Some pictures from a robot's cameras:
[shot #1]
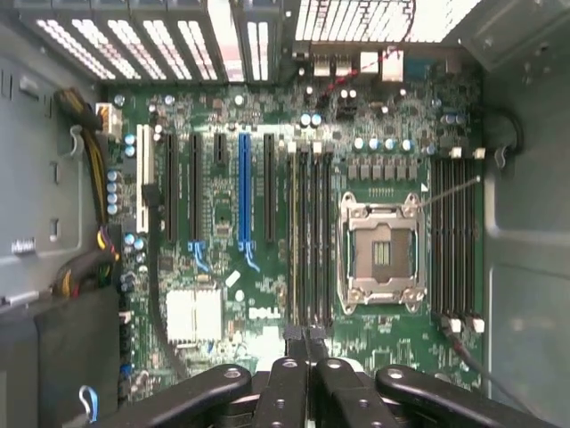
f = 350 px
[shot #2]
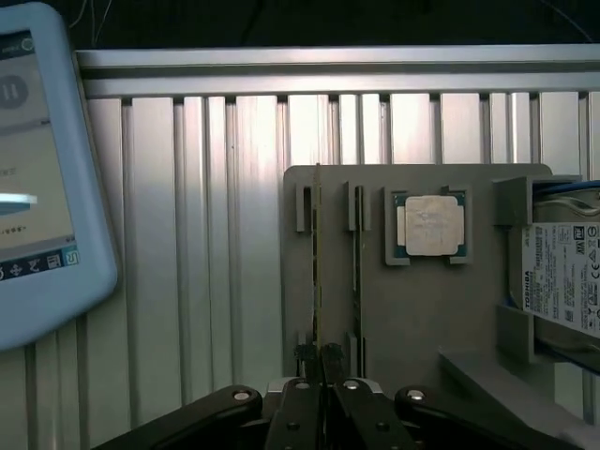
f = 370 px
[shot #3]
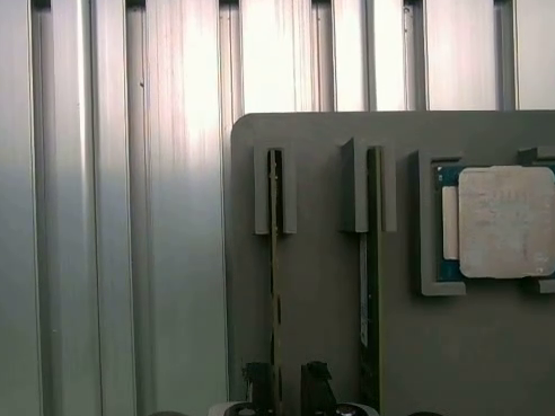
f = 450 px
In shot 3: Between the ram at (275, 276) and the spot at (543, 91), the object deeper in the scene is the spot at (543, 91).
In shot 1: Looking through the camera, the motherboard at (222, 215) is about 29.6 centimeters away.
